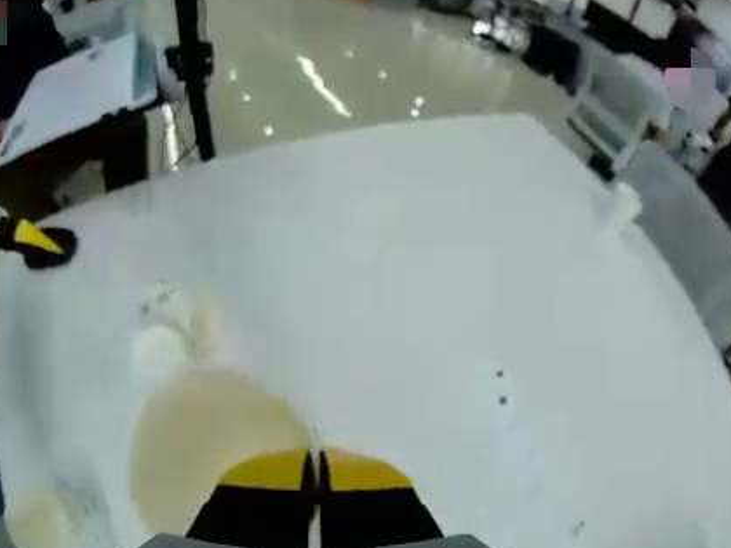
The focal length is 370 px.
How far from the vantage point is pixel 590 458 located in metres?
0.370

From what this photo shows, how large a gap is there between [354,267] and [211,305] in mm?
181

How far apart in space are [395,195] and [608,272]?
0.415 meters

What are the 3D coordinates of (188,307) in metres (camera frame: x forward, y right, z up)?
(0.329, -0.171, -0.032)

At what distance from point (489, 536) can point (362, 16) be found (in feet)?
15.734

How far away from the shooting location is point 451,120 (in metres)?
0.742

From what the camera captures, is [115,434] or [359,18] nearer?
[115,434]

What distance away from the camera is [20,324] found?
0.316 m

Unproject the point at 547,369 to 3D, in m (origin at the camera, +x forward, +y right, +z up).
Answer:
(0.433, 0.242, -0.121)

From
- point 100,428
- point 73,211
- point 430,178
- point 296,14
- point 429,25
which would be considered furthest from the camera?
point 429,25

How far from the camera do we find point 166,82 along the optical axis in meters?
0.432

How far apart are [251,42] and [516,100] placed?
2.502 metres

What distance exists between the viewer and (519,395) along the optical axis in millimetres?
405

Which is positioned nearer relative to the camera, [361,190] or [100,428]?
[100,428]

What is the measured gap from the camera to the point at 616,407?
1.370 feet

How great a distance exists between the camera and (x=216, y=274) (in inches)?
16.59

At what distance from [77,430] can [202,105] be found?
56.4 centimetres

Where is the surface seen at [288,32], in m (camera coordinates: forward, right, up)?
(3.071, -0.677, 2.439)

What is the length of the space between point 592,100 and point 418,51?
2168mm

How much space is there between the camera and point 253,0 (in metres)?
3.680

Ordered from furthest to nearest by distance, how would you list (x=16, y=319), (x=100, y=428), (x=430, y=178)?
(x=430, y=178) → (x=16, y=319) → (x=100, y=428)

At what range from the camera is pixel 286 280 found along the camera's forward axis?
1.425 feet
